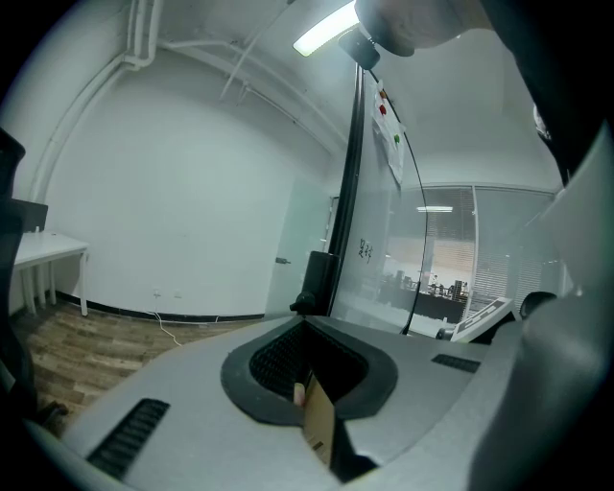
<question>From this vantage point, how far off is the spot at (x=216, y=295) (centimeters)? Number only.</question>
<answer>165</answer>
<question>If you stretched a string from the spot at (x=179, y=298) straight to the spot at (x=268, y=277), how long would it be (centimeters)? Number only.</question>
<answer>121</answer>
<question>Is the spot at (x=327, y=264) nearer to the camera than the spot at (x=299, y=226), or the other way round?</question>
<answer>spot at (x=327, y=264)</answer>
